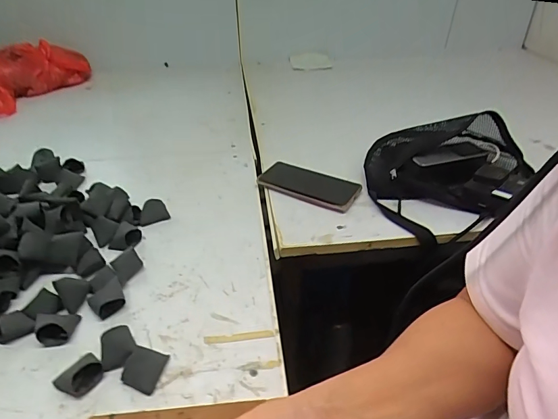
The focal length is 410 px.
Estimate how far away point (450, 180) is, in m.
0.615
